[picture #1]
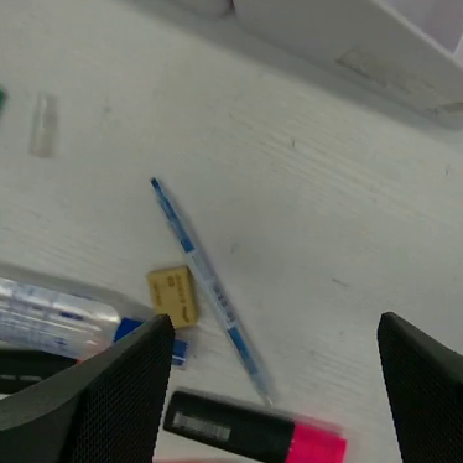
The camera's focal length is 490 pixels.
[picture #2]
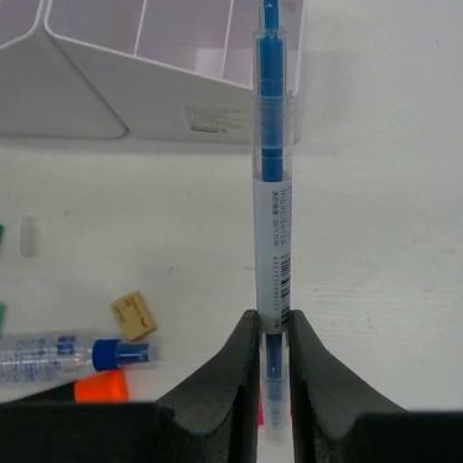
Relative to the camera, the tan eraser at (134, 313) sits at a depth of 36 centimeters.
